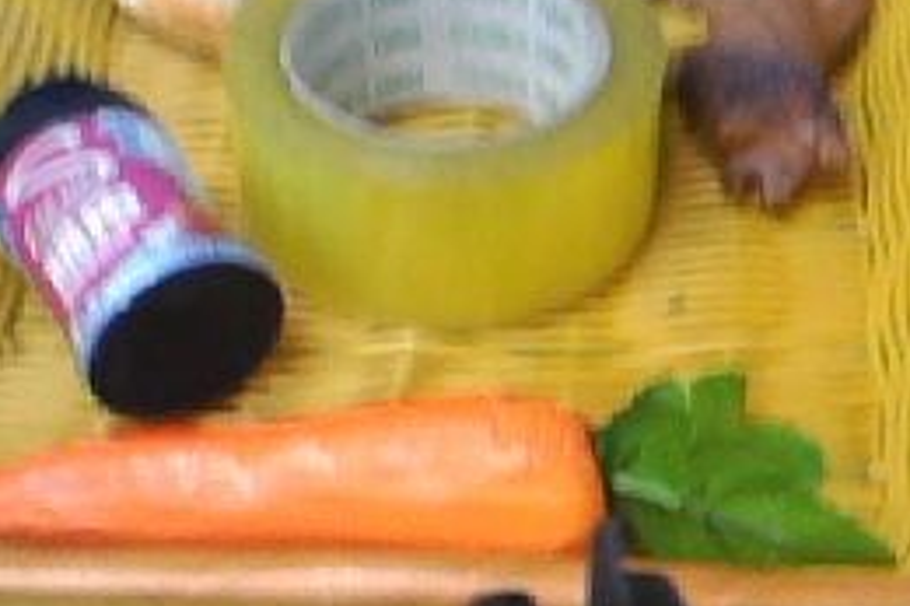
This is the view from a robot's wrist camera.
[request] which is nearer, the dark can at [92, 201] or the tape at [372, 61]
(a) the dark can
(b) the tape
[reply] a
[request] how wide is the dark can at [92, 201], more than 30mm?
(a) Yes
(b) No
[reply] a
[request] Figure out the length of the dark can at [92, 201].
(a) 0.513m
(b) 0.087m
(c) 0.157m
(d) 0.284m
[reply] b
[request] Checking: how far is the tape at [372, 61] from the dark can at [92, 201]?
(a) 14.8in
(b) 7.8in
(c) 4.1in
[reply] c
